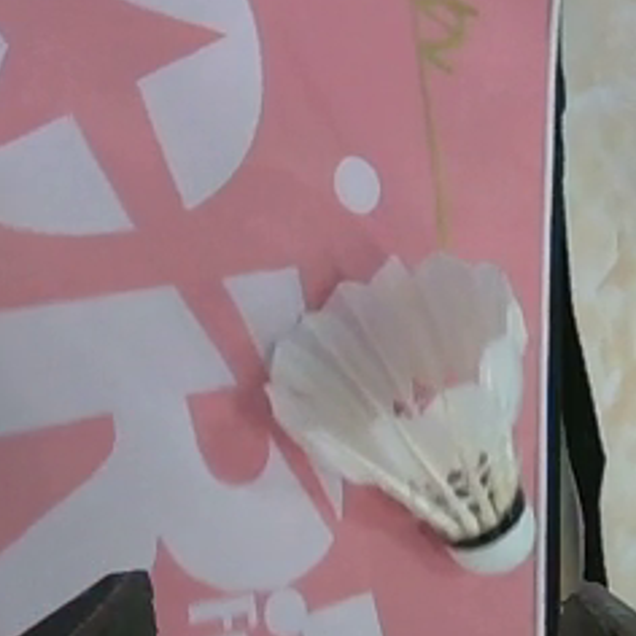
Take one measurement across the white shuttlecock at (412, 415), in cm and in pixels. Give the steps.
Physical size ≈ 5.7 cm
Edges: (280, 421), (519, 411)
Size in the image = √((519 - 280)² + (421 - 411)²) = 239 px
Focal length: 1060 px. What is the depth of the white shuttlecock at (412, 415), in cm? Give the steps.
Depth = focal length × physical size / size in the image = 1060 × 5.7 / 239 = 25.3 cm
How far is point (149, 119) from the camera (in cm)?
25.5
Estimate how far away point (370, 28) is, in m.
0.29
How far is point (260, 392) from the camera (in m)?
0.27
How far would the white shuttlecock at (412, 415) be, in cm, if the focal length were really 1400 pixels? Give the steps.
Depth = focal length × physical size / size in the image = 1400 × 5.7 / 239 = 33.4 cm
